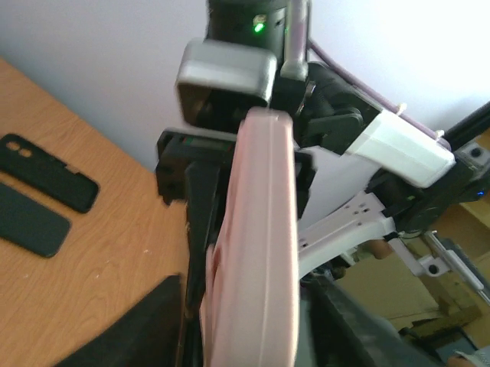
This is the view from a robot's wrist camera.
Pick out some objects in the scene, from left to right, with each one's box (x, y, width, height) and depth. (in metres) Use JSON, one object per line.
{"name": "black phone case", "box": [0, 134, 99, 79], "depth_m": 0.426}
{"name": "black phone case", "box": [0, 183, 70, 75], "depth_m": 0.373}

